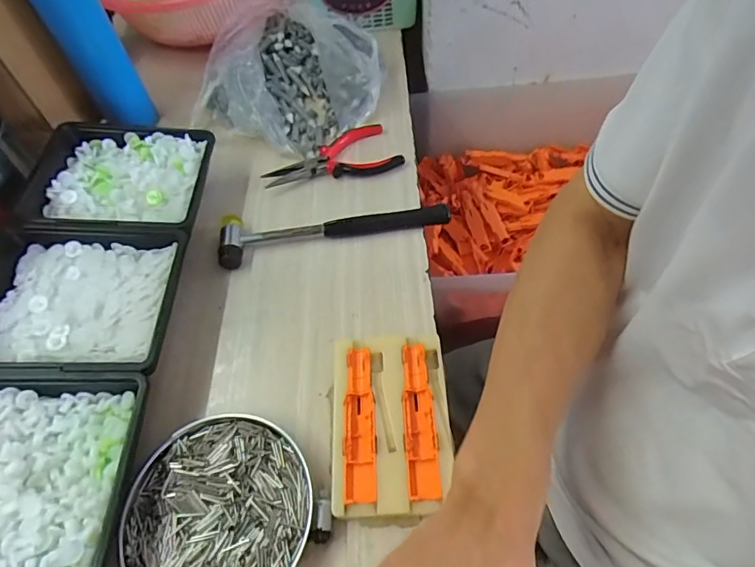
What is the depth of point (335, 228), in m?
0.478
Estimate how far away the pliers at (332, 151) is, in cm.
54.7
